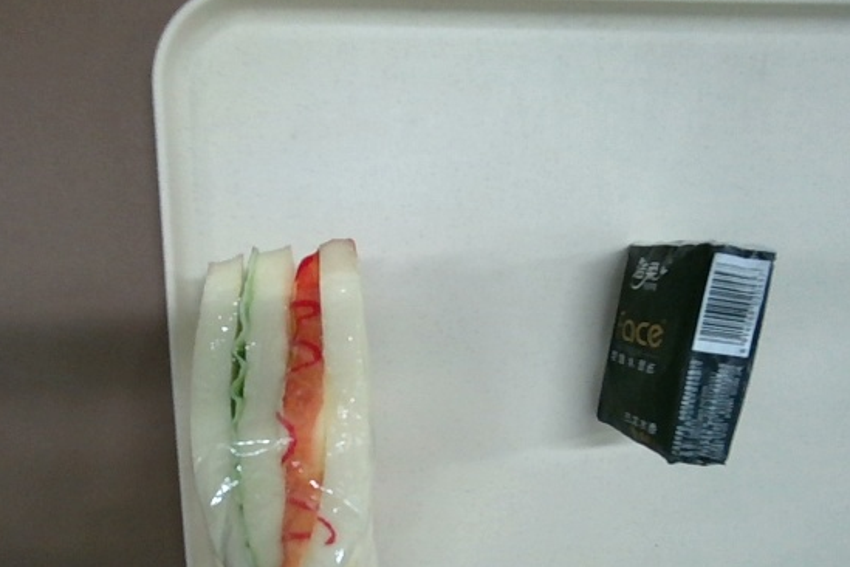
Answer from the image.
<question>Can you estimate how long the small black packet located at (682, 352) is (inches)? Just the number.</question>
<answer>3.0</answer>
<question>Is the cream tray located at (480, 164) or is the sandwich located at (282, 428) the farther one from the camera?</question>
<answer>cream tray</answer>
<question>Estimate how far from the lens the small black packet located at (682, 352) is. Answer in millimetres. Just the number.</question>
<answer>214</answer>
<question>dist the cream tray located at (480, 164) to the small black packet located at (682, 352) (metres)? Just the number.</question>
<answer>0.103</answer>
